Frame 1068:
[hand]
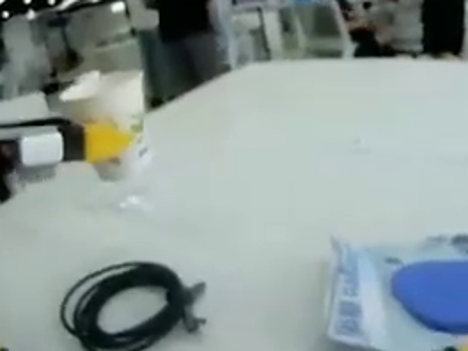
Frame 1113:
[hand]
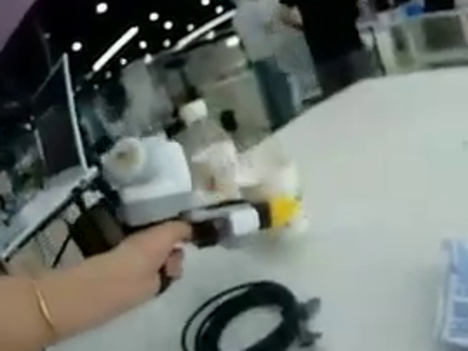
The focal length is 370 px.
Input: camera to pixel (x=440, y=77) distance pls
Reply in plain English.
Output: From the viewpoint of this photo, pixel (x=440, y=77) is 33.6 inches away.
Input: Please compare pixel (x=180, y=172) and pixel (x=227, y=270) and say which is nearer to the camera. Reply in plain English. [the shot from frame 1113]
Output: Comparing pixel (x=180, y=172) with pixel (x=227, y=270), the nearer to the camera is pixel (x=180, y=172).
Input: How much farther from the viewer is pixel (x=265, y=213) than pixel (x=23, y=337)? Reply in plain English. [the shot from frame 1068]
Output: Compared with pixel (x=23, y=337), pixel (x=265, y=213) is farther from the lens by 4.6 inches.
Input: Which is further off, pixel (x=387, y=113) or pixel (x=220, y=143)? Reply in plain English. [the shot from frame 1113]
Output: Of the pair pixel (x=387, y=113) and pixel (x=220, y=143), the one farther out is pixel (x=387, y=113).
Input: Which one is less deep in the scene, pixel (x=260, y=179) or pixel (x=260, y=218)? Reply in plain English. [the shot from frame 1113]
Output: Measured from the camera, the closer of pixel (x=260, y=179) and pixel (x=260, y=218) is pixel (x=260, y=218).
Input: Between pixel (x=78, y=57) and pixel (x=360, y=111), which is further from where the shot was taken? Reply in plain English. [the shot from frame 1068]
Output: From the camera's viewpoint, the farther of pixel (x=360, y=111) and pixel (x=78, y=57) is pixel (x=78, y=57).
